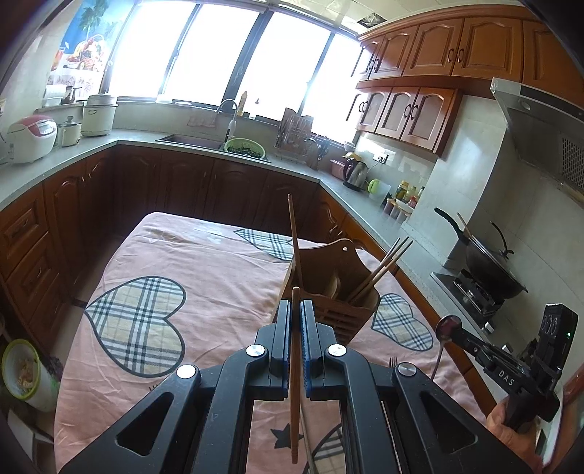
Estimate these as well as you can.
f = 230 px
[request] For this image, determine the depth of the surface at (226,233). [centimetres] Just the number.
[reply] 64.8
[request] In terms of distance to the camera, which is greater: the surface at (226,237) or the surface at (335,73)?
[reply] surface at (335,73)
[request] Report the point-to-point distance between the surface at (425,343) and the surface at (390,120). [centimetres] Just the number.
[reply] 148.0
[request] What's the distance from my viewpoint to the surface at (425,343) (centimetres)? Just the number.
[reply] 49.2
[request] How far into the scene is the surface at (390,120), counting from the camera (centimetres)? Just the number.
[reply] 132.8
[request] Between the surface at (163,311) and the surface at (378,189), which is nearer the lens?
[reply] surface at (163,311)
